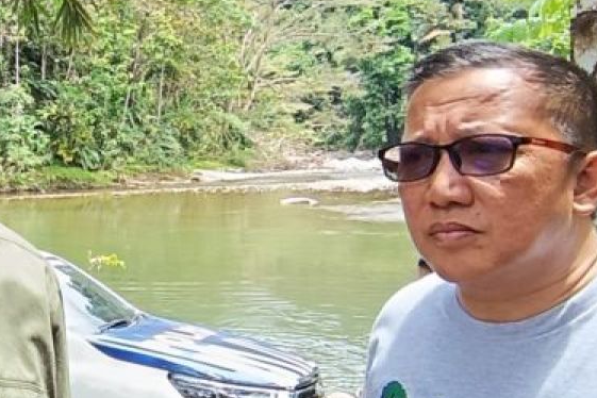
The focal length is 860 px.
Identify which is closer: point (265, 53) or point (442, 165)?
point (442, 165)

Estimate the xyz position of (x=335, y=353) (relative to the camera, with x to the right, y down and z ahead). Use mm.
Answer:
(402, 1755, 9911)

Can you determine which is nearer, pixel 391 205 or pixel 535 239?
pixel 535 239

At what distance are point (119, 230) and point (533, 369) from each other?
1867cm

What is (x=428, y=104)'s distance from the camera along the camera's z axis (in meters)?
1.50

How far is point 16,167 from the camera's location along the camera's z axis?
25.5 m

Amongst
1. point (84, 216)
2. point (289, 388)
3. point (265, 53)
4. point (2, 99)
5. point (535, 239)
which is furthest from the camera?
point (265, 53)

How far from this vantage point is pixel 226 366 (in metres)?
4.35

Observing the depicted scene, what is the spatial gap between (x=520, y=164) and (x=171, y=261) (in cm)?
1480

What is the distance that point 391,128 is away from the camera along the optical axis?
1655 inches

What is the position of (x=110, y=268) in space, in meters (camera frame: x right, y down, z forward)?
(-3.23, 1.20, 14.49)

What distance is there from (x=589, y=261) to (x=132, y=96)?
3043 centimetres

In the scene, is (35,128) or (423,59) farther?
(35,128)

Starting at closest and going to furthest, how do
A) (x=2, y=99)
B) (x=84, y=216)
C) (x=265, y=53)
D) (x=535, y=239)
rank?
(x=535, y=239) → (x=84, y=216) → (x=2, y=99) → (x=265, y=53)

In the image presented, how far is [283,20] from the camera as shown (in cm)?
4042

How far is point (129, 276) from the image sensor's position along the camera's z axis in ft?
47.3

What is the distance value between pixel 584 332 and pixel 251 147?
3632 centimetres

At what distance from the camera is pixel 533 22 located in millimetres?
7720

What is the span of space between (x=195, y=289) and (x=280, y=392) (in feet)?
30.7

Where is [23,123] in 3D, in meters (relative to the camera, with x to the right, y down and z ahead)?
(-8.46, -2.33, 25.69)

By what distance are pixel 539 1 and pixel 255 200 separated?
18.9 meters

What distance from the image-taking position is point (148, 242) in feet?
59.2

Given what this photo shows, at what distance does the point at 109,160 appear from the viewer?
29.5 metres
